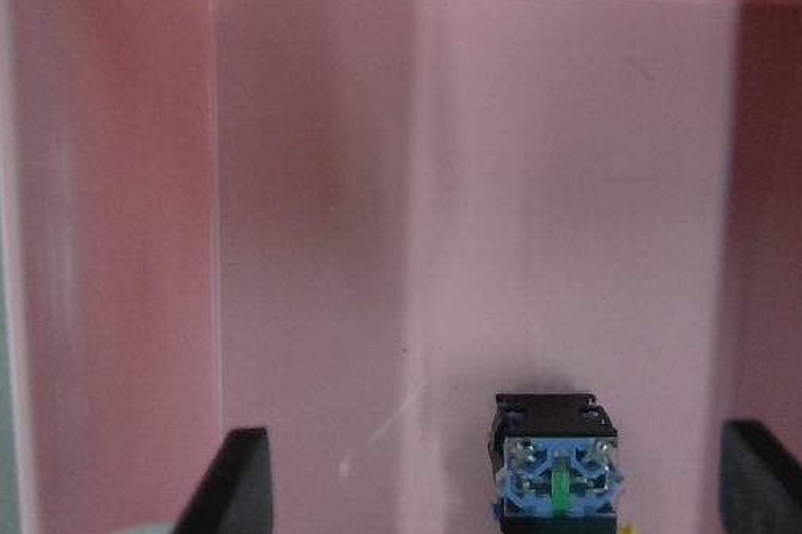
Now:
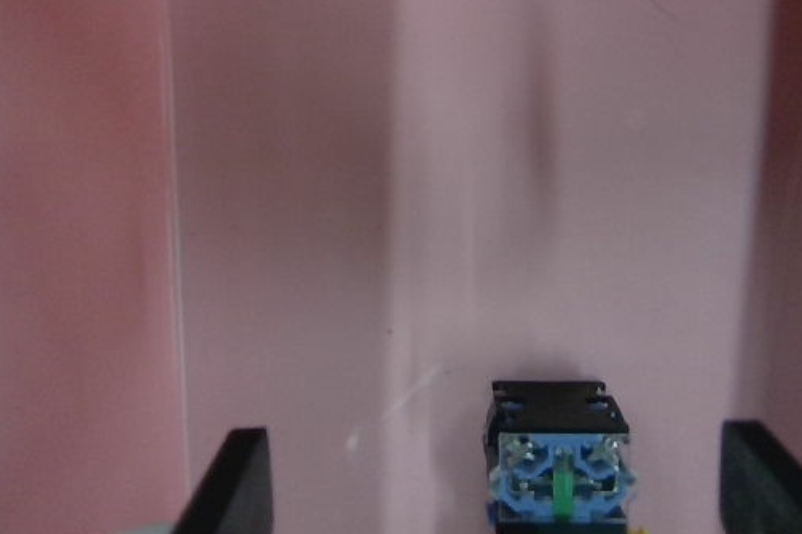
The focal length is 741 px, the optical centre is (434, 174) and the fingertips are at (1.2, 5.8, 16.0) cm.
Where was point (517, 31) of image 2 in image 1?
[515, 88]
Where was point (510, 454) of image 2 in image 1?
[514, 456]
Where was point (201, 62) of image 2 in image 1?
[242, 112]
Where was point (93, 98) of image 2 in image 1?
[156, 142]
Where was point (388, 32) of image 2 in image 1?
[405, 89]
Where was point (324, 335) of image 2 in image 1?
[346, 354]
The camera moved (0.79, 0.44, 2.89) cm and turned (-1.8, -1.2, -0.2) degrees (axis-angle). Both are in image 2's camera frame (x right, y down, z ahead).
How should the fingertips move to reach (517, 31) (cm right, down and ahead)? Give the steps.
Match in image 1: (515, 88)
Lens distortion: small
Corrected for the turn = (515, 88) rotated by (1.8, 1.2, 0.2) degrees = (531, 64)
Parallax in y = 64 - 31 = 33 px
Pixels from centre = 64 - 174 = -110 px
Depth = (focal length * move down - pixels from centre * move ahead) / parallax = (741 * 0.44 - (-110) * 2.89) / 33 = (326.04 - (-317.9)) / 33 = 643.94 / 33 = 19.5 cm
Right of the camera = (x - centre x) * depth / focal length = (517 - 434) * 19.5 / 741 = 2.2 cm
Down from the camera = (y - centre y) * depth / focal length = (31 - 174) * 19.5 / 741 = -3.8 cm
Offset = (right, down, depth) - fingertips = (2.2, -3.8, 19.5) - (1.2, 5.8, 16.0) = (1.0, -9.6, 3.5) cm
Would closing now pinch that exact spot? no
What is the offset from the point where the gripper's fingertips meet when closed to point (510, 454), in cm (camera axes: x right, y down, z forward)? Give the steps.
Match in image 1: (514, 456)
Lens distortion: small
Corrected for the turn = (514, 456) rotated by (1.8, 1.2, 0.2) degrees = (528, 431)
Parallax in y = 431 - 454 = -23 px
Pixels from centre = 431 - 174 = 257 px
Depth = (focal length * move down - pixels from centre * move ahead) / parallax = (741 * 0.44 - 257 * 2.89) / (-23) = (326.04 - 742.73) / (-23) = -416.69 / (-23) = 18.1 cm
Right of the camera = (x - centre x) * depth / focal length = (510 - 434) * 18.1 / 741 = 1.9 cm
Down from the camera = (y - centre y) * depth / focal length = (454 - 174) * 18.1 / 741 = 6.8 cm
Offset = (right, down, depth) - fingertips = (1.9, 6.8, 18.1) - (1.2, 5.8, 16.0) = (0.7, 1.0, 2.1) cm
Would closing now pinch that exact spot? no
